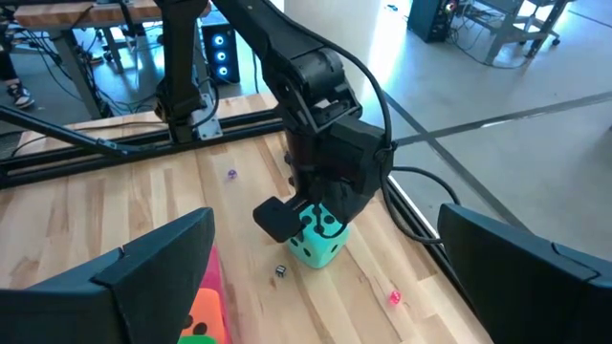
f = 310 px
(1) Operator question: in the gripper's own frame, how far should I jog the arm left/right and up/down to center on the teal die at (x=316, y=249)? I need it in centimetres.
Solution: 0.7 cm right, 22.6 cm down
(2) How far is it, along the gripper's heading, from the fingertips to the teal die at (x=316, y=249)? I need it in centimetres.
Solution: 30.9 cm
